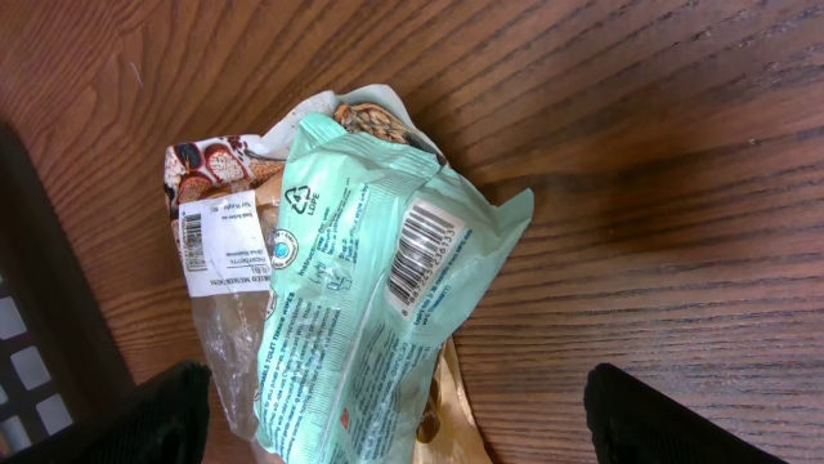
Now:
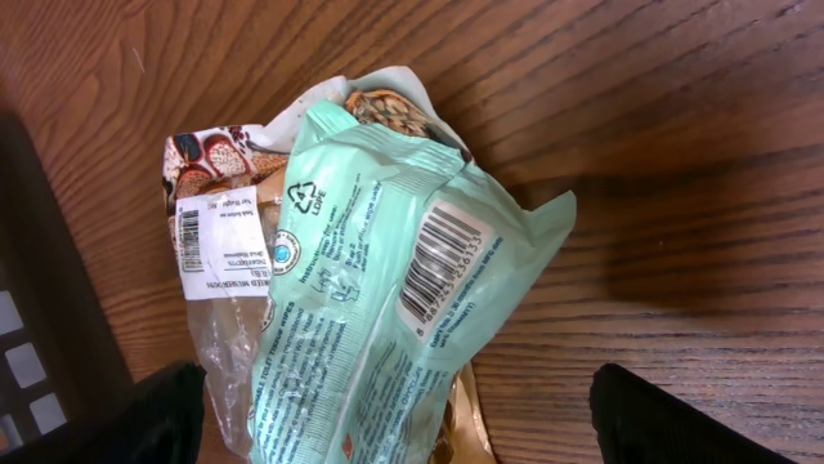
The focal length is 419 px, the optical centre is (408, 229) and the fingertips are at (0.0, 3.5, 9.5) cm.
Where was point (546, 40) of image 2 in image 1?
[508, 57]
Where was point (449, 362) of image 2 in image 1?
[432, 338]
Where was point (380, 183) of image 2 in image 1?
[367, 186]
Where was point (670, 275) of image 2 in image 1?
[620, 258]
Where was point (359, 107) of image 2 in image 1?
[347, 118]
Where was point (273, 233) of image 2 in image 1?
[272, 233]
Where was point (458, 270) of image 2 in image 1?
[436, 258]
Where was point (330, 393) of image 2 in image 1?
[328, 373]
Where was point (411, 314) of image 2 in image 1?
[396, 298]
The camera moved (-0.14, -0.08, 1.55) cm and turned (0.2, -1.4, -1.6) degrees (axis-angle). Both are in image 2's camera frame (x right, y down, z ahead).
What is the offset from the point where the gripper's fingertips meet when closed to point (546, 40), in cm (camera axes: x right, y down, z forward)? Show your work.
Match in image 1: (508, 57)
Lens distortion: small
With the camera's turn undone = (508, 57) rotated by (-0.2, 1.4, 1.6) degrees = (524, 61)
Shift in x = 524 - 546 = -22 px
Pixels from centre = 524 - 408 = 116 px
Depth = (focal length * move right - pixels from centre * move ahead) / shift = (419 * (-0.14) - 116 * 1.55) / (-22) = (-58.66 - 179.8) / (-22) = -238.46 / (-22) = 10.8 cm
Right of the camera = (x - centre x) * depth / focal length = (546 - 408) * 10.8 / 419 = 3.6 cm
Down from the camera = (y - centre y) * depth / focal length = (40 - 229) * 10.8 / 419 = -4.9 cm
Offset = (right, down, depth) - fingertips = (3.6, -4.9, 10.8) - (0.0, 3.5, 9.5) = (3.6, -8.4, 1.3) cm
Between the fingers? no
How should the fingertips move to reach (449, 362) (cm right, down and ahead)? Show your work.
Match in image 1: (432, 338)
Lens distortion: small
With the camera's turn undone = (432, 338) rotated by (-0.2, 1.4, 1.6) degrees = (439, 341)
Shift in y = 341 - 362 = -21 px
Pixels from centre = 341 - 229 = 112 px
Depth = (focal length * move down - pixels from centre * move ahead) / shift = (419 * (-0.08) - 112 * 1.55) / (-21) = (-33.52 - 173.6) / (-21) = -207.12 / (-21) = 9.9 cm
Right of the camera = (x - centre x) * depth / focal length = (449 - 408) * 9.9 / 419 = 1.0 cm
Down from the camera = (y - centre y) * depth / focal length = (362 - 229) * 9.9 / 419 = 3.1 cm
Offset = (right, down, depth) - fingertips = (1.0, 3.1, 9.9) - (0.0, 3.5, 9.5) = (1.0, -0.4, 0.4) cm
Between the fingers? maybe
